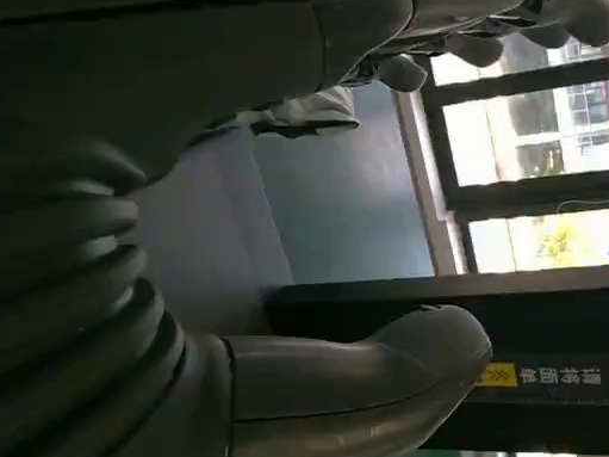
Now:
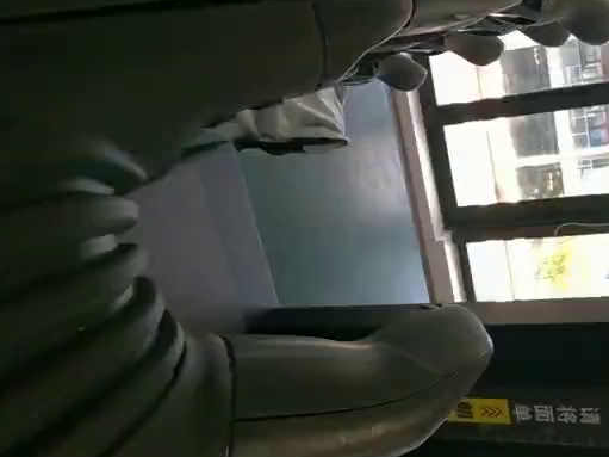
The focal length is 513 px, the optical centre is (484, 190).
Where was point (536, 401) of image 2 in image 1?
[541, 364]
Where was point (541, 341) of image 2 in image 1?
[545, 308]
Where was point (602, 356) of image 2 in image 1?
[602, 320]
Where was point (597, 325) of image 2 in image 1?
[597, 291]
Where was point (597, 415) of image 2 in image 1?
[598, 376]
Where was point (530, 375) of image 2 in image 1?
[535, 340]
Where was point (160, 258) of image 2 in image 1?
[181, 239]
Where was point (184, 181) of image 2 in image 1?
[199, 166]
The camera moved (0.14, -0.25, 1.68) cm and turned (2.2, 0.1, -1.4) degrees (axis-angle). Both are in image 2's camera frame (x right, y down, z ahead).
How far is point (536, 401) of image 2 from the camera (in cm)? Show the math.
Match in image 1: (541, 364)
Lens distortion: small
Without the rotation = (541, 364) rotated by (-2.2, -0.1, 1.4) degrees = (536, 388)
Disparity in y = 388 - 401 = -13 px
Pixels from centre = 388 - 190 = 198 px
Depth = (focal length * move down - pixels from centre * move ahead) / disparity = (513 * (-0.25) - 198 * 1.68) / (-13) = (-128.25 - 332.64) / (-13) = -460.89 / (-13) = 35.5 cm
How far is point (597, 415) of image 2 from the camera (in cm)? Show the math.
Match in image 1: (598, 376)
Lens distortion: small
Without the rotation = (598, 376) rotated by (-2.2, -0.1, 1.4) degrees = (594, 401)
Disparity in y = 401 - 415 = -14 px
Pixels from centre = 401 - 190 = 211 px
Depth = (focal length * move down - pixels from centre * move ahead) / disparity = (513 * (-0.25) - 211 * 1.68) / (-14) = (-128.25 - 354.48) / (-14) = -482.73 / (-14) = 34.5 cm
